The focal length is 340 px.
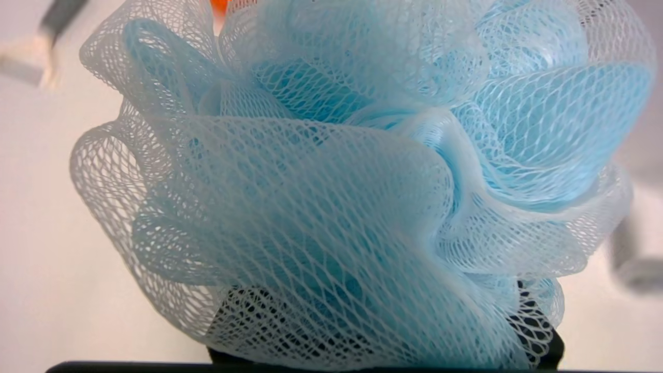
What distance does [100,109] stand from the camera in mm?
387

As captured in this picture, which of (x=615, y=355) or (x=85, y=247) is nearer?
(x=85, y=247)

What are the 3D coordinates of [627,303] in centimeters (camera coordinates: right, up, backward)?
(35.4, -13.6, -40.4)

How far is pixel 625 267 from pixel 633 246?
34 mm

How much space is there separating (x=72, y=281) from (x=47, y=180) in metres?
0.11

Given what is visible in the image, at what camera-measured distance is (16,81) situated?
38.1 centimetres

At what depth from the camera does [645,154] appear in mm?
403

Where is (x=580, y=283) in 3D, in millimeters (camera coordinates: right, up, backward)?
(298, -112, -404)

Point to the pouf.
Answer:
(352,182)

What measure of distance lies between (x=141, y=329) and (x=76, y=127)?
23.6 cm

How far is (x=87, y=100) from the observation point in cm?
38.8

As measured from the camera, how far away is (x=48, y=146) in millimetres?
364

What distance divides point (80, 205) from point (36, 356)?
14.2 cm

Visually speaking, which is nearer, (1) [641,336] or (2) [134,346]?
(2) [134,346]

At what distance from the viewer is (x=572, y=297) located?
39.7 centimetres

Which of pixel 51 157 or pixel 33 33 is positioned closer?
pixel 51 157

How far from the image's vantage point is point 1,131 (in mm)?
360

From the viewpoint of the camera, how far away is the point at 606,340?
38.6 cm
